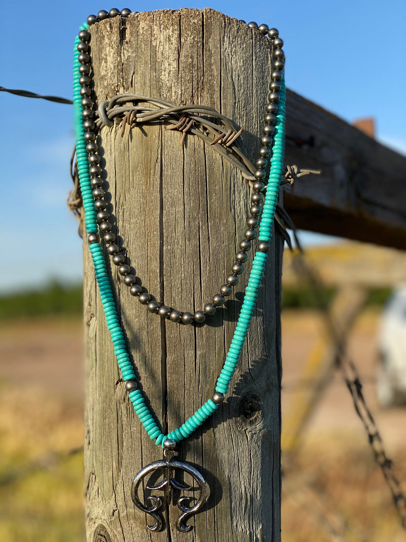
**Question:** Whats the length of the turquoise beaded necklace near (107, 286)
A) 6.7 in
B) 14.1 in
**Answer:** B

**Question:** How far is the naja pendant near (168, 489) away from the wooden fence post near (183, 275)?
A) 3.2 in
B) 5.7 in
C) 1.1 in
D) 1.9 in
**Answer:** B

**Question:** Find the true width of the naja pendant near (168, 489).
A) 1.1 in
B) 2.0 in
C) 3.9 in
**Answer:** B

